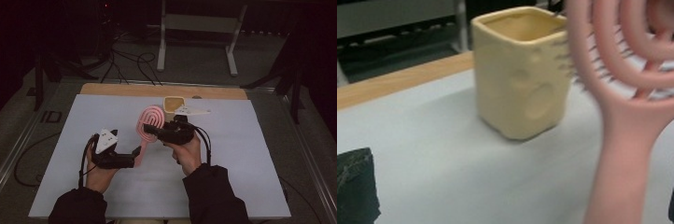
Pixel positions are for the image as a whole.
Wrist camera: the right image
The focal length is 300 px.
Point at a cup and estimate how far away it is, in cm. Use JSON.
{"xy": [520, 70], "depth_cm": 26.0}
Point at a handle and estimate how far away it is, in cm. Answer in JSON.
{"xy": [616, 212], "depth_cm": 11.3}
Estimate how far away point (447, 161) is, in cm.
29.9
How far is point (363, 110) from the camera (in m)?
0.367
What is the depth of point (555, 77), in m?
0.283
